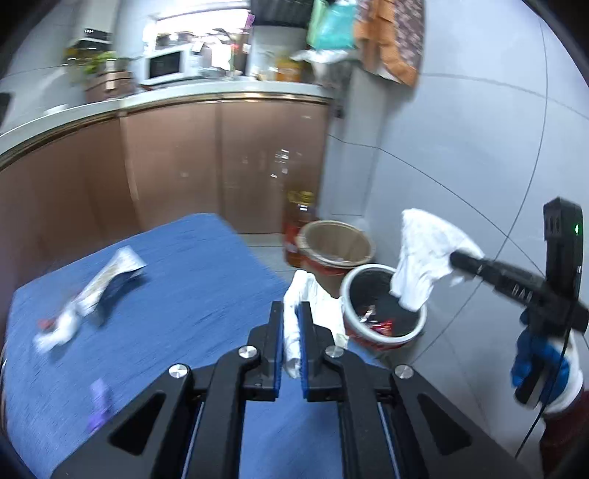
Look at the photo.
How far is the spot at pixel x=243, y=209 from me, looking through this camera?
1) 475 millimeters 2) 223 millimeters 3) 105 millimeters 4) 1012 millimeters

4

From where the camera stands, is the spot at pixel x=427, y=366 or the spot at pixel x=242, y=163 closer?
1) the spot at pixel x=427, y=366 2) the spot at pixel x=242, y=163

1

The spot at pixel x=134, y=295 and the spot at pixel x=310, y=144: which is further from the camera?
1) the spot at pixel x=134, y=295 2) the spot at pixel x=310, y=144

2

